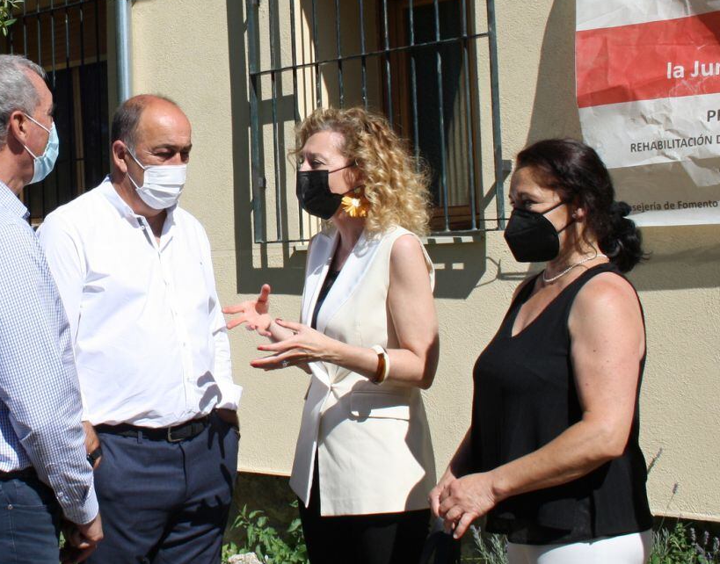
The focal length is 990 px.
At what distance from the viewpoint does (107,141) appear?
6623 millimetres

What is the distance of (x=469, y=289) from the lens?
4.65 meters

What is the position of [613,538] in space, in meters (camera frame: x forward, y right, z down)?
(2.40, 0.60, 0.61)

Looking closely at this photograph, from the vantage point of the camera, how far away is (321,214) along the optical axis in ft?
10.3

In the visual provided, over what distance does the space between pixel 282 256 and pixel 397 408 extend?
2451 millimetres

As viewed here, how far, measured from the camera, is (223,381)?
10.5 feet

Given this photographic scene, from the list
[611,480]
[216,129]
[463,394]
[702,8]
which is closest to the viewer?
[611,480]

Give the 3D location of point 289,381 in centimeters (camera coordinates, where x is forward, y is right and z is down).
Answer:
(532, -38, 53)

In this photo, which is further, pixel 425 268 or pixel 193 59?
pixel 193 59

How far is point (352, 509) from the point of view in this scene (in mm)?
2886

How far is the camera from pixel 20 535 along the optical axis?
229cm

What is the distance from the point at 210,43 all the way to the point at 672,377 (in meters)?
3.10

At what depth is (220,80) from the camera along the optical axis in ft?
18.2

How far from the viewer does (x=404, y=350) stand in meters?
2.87

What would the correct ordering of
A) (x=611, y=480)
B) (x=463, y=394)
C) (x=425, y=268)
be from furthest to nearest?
(x=463, y=394) > (x=425, y=268) > (x=611, y=480)

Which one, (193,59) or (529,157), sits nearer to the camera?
(529,157)

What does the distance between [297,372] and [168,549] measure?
7.47ft

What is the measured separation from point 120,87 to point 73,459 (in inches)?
153

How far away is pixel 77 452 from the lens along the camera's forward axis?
7.63 ft

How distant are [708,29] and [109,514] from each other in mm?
2820

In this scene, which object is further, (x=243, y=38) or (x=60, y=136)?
(x=60, y=136)

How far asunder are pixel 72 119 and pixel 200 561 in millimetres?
4752

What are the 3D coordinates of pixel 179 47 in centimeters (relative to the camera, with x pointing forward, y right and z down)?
(572, -105, -136)
